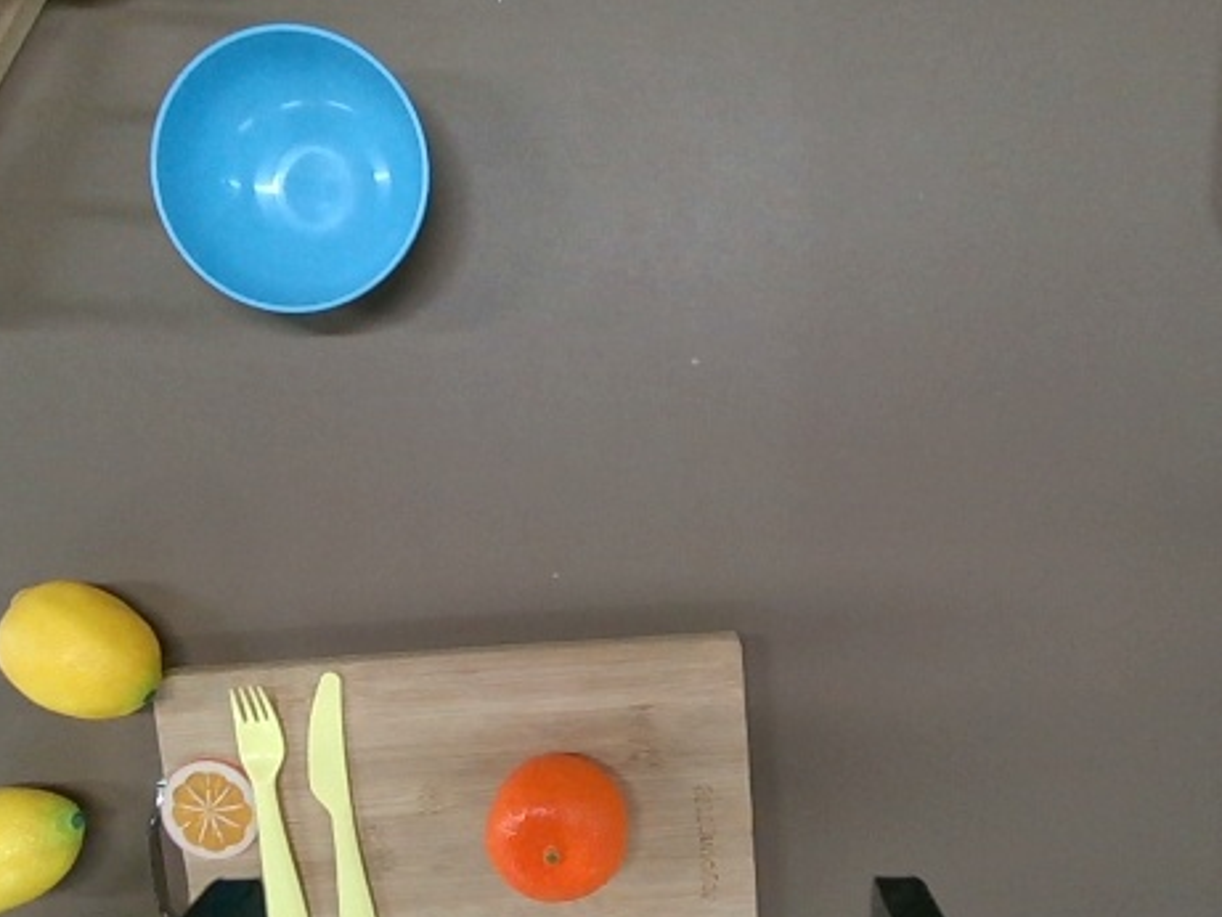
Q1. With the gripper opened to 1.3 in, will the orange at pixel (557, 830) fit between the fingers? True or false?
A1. False.

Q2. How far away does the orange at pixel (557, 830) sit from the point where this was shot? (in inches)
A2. About 20 in from the camera.

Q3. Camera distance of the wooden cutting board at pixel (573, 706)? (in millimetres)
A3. Approximately 569 mm.

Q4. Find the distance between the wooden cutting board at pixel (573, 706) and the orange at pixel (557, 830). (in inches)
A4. Close to 3 in.

